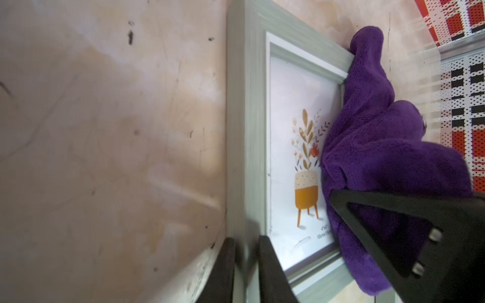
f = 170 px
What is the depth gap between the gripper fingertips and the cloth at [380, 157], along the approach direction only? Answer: about 37 millimeters
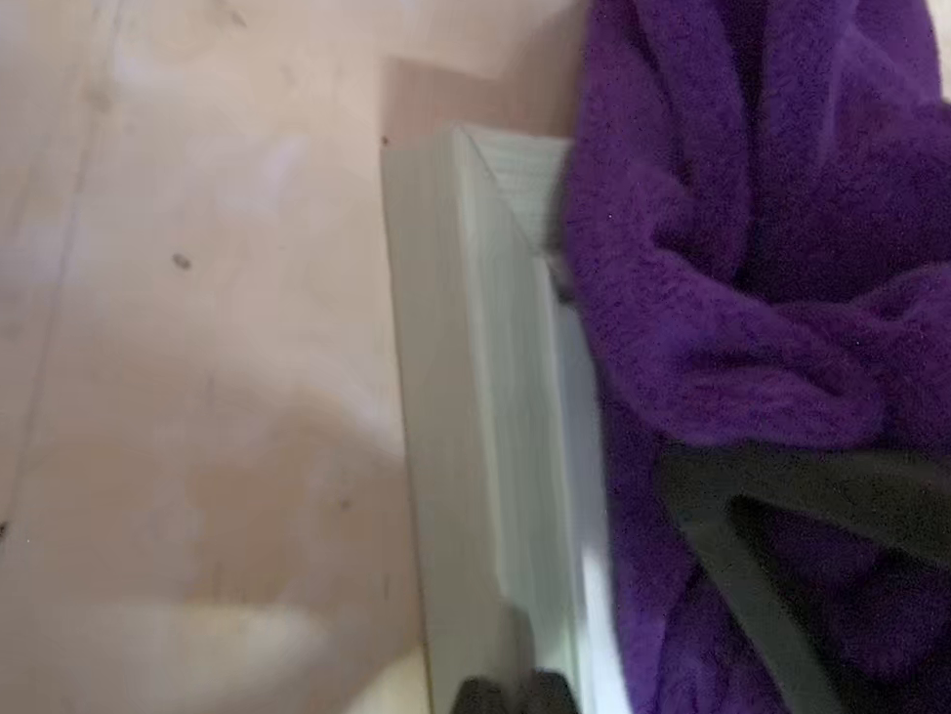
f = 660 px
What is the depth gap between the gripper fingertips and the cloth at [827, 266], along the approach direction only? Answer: about 41 millimeters
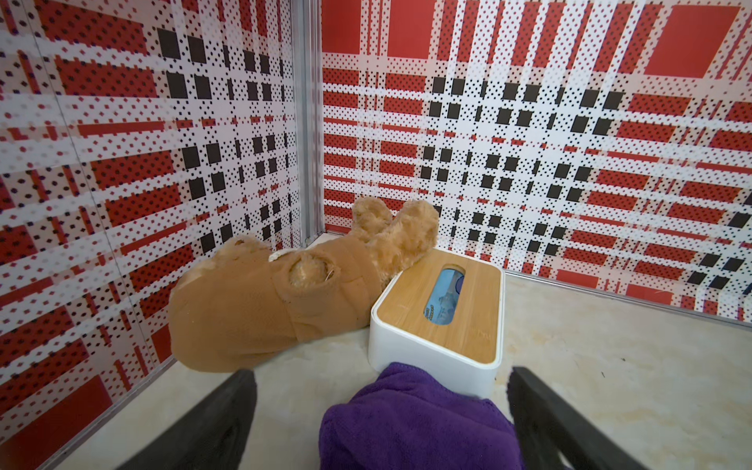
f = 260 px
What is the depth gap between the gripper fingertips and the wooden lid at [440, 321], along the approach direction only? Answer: about 135 millimeters
